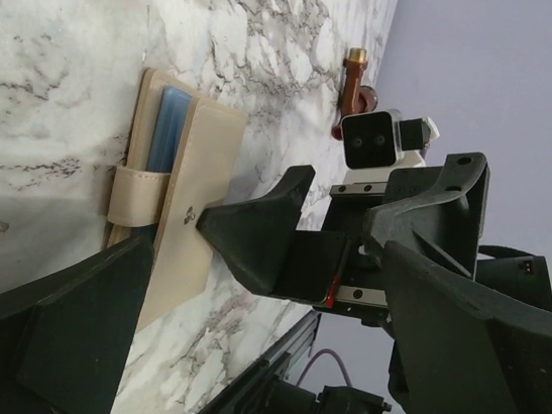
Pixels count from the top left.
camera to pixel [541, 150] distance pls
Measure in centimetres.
Pixel [541, 150] sits about 67.3 centimetres away.
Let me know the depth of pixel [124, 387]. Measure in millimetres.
203 millimetres, roughly.
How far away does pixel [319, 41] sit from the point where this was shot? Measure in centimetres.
It's 35.7 centimetres away.
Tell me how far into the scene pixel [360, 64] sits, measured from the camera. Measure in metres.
Its depth is about 0.452 metres.
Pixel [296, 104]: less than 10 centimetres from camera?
nope
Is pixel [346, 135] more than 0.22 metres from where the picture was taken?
yep
